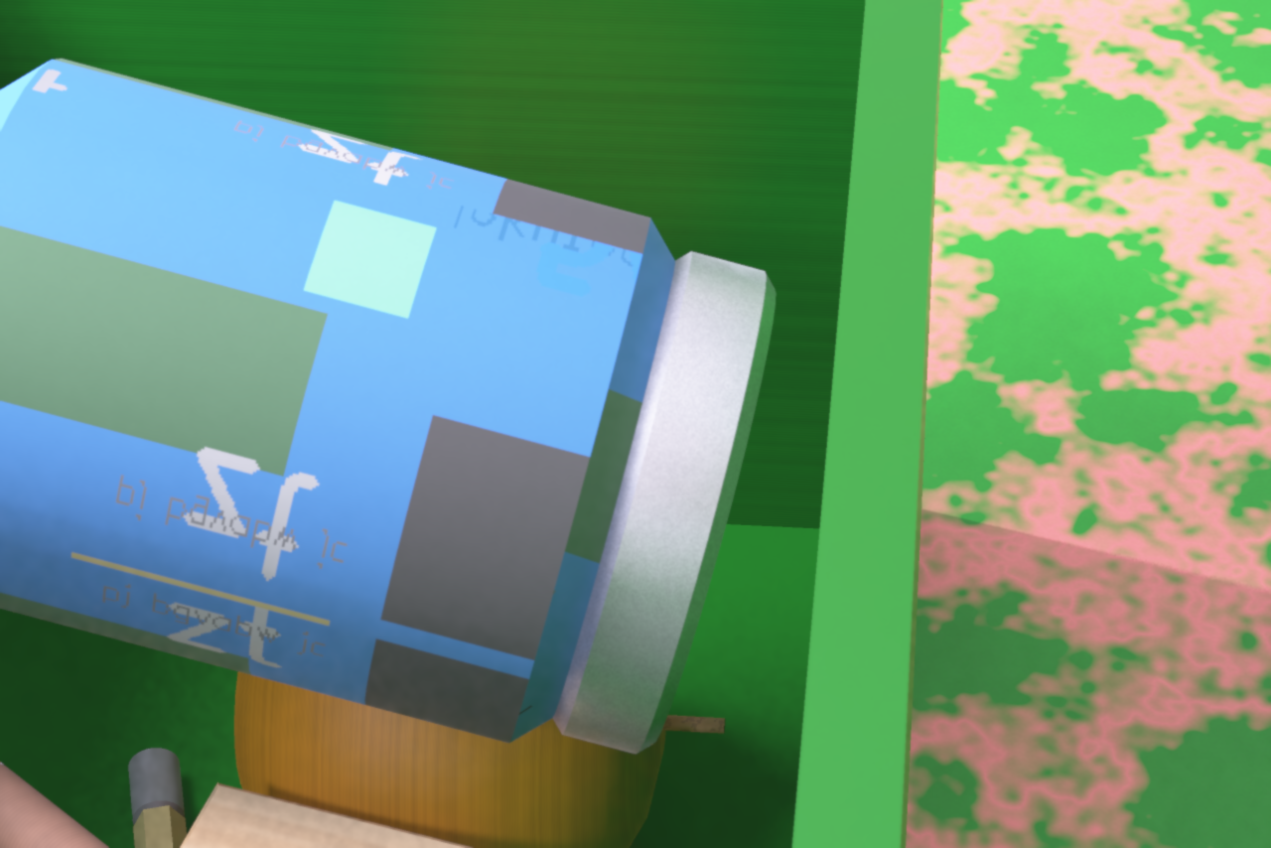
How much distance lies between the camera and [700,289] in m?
0.396

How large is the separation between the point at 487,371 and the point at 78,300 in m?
0.054

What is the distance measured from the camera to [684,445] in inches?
15.01

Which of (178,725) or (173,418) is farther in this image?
(178,725)

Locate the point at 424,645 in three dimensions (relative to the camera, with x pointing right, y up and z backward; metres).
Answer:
(-0.029, -0.030, -0.386)

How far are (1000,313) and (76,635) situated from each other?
0.690 ft

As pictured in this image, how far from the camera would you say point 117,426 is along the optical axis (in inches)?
14.80

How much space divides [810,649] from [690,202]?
0.222 m

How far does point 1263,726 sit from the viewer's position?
527 millimetres

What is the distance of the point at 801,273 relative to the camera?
20.73 inches

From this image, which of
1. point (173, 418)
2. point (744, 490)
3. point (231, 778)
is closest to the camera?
point (173, 418)

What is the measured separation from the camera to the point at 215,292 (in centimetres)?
37.7

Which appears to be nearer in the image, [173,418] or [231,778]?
[173,418]

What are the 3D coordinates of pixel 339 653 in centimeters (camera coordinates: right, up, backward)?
(-4.1, -3.1, -39.1)

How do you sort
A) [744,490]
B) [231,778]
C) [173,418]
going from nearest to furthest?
[173,418], [231,778], [744,490]

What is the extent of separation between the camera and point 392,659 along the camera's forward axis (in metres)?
0.390

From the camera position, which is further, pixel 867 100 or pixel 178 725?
pixel 178 725

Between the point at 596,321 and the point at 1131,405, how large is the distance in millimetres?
241

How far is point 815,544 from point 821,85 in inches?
4.13

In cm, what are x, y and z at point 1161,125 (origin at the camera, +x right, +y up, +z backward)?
(12.4, 7.0, -67.5)

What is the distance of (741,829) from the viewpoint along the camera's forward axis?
50.8 cm

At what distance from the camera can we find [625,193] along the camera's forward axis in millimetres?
519

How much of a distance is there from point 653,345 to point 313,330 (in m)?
0.046
